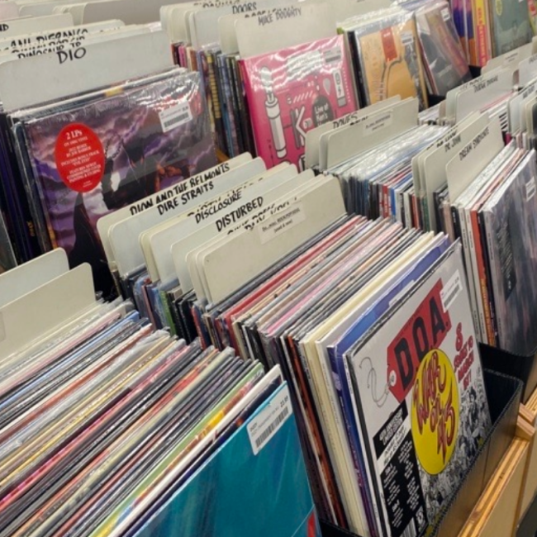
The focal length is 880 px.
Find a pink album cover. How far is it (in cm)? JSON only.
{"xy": [296, 95], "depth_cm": 172.3}
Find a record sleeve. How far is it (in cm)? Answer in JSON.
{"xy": [116, 159], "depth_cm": 137.3}
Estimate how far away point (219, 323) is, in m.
1.15
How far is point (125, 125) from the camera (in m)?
1.38
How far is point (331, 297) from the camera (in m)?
1.19
